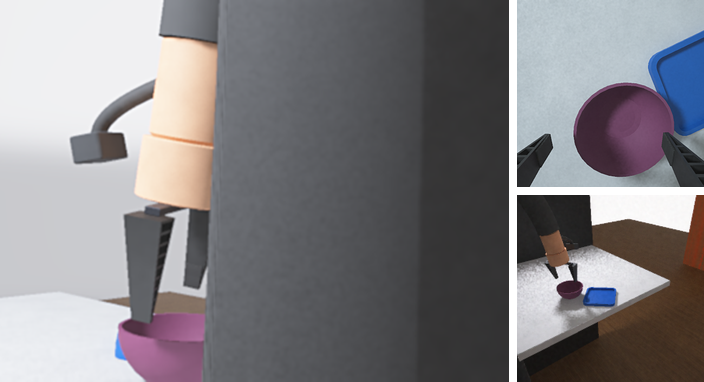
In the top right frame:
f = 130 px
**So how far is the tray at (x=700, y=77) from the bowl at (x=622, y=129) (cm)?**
Between the tray at (x=700, y=77) and the bowl at (x=622, y=129), the distance is 13.3 centimetres.

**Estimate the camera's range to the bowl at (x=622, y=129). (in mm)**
In this image, the depth of the bowl at (x=622, y=129) is roughly 192 millimetres.

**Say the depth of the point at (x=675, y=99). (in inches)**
The point at (x=675, y=99) sits 7.5 inches from the camera.

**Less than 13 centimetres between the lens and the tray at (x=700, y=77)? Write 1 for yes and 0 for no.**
0

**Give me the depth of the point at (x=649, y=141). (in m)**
The point at (x=649, y=141) sits 0.177 metres from the camera.

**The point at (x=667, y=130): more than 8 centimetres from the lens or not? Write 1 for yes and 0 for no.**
1

